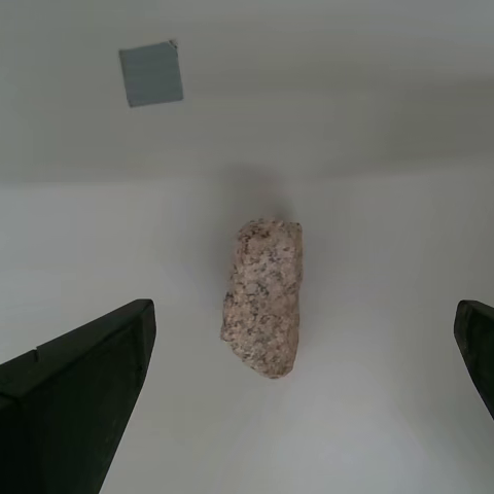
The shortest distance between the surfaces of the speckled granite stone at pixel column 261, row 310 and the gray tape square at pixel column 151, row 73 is 5.9 cm.
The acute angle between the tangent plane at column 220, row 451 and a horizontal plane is 0 degrees.
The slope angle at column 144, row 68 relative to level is 0 degrees.
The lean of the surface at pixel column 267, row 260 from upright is 63 degrees.
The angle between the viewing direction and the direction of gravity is 9 degrees.
